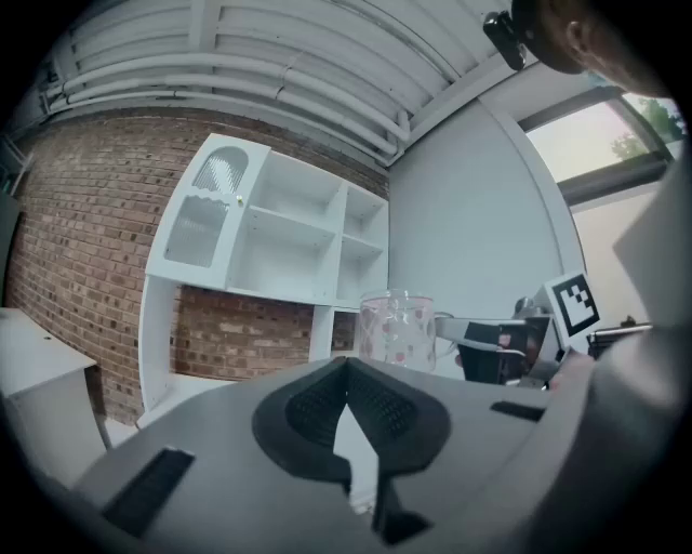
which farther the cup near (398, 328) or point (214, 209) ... Point (214, 209)
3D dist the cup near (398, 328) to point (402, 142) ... 165.0 centimeters
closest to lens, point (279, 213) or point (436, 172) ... Point (279, 213)
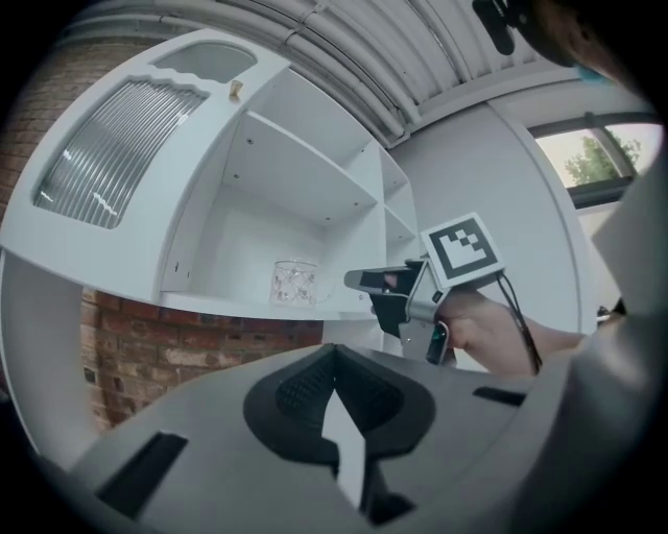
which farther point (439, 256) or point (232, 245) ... Point (232, 245)
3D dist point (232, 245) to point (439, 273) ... 44.8 centimeters
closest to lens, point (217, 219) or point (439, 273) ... Point (439, 273)
